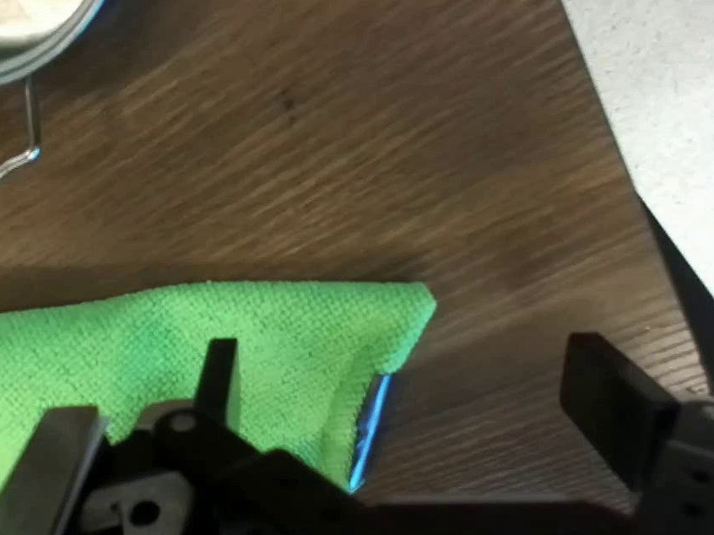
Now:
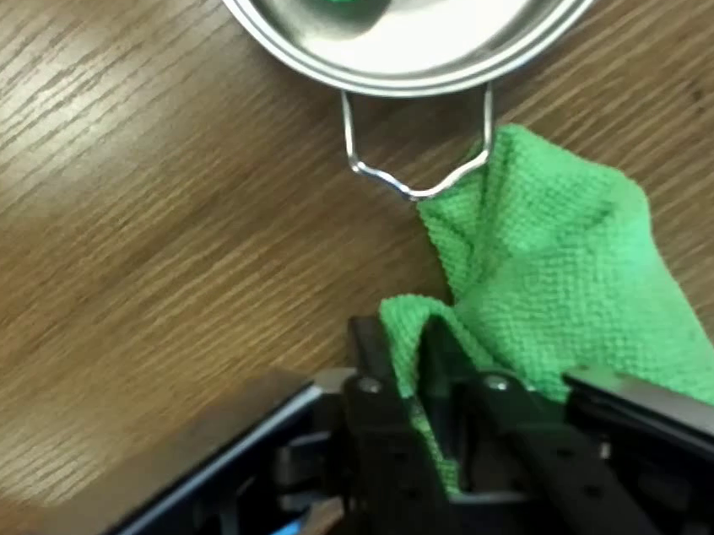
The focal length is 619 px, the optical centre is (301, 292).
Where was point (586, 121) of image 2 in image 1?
[184, 116]
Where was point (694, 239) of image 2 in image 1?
[288, 241]
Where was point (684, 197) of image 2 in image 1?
[279, 202]
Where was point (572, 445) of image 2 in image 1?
on the gripper
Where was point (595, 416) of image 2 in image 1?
on the gripper
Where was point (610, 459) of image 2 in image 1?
on the gripper
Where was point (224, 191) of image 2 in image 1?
out of view
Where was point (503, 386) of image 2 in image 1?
on the gripper
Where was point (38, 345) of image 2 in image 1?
out of view
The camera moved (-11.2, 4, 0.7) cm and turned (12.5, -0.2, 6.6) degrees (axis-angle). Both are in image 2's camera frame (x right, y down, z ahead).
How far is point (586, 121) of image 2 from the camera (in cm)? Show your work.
Same point in image 1: (184, 116)
Lens distortion: small
With the camera's turn undone = (184, 116) rotated by (-12.5, 0.2, -6.6) degrees = (179, 269)
Shift in x = 179 - 586 = -407 px
Pixels from centre = 179 - 301 = -122 px
Depth = (focal length * move right - pixels from centre * move ahead) / shift = (619 * (-11.2) - (-122) * 0.7) / (-407) = (-6932.8 - (-85.4)) / (-407) = -6847.4 / (-407) = 16.8 cm
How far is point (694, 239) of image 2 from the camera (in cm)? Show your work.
Same point in image 1: (288, 241)
Lens distortion: small
With the camera's turn undone = (288, 241) rotated by (-12.5, 0.2, -6.6) degrees = (292, 378)
Shift in x = 292 - 694 = -402 px
Pixels from centre = 292 - 301 = -9 px
Depth = (focal length * move right - pixels from centre * move ahead) / shift = (619 * (-11.2) - (-9) * 0.7) / (-402) = (-6932.8 - (-6.3)) / (-402) = -6926.5 / (-402) = 17.2 cm
